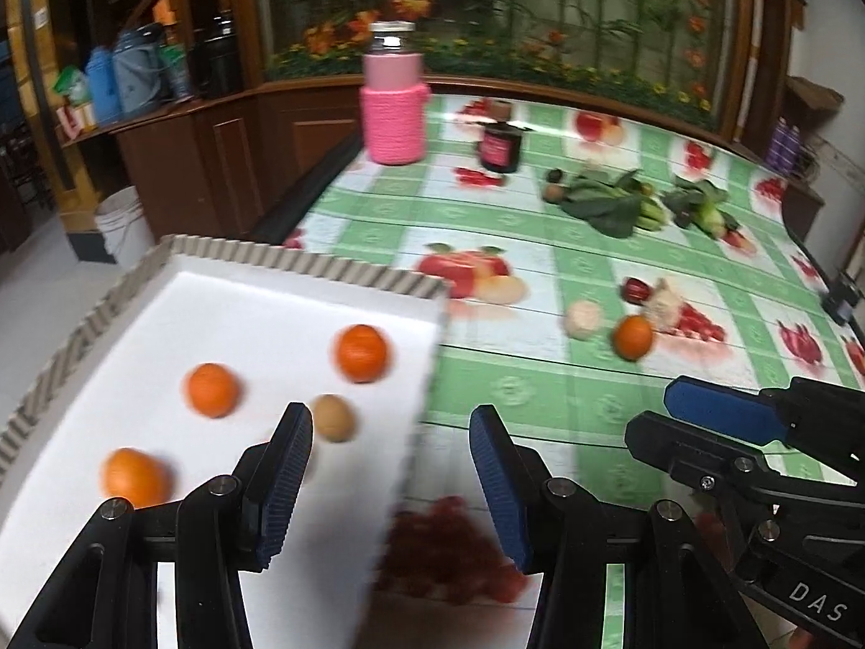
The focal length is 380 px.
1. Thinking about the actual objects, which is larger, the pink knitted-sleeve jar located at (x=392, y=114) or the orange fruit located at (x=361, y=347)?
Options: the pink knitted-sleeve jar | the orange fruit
the pink knitted-sleeve jar
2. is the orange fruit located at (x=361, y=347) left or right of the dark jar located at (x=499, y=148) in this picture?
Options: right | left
left
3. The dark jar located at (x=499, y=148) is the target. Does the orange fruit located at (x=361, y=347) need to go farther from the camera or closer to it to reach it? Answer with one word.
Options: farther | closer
farther
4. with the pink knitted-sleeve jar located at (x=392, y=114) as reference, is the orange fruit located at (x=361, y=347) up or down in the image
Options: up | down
down
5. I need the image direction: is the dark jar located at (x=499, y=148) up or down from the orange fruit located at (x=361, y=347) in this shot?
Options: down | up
up
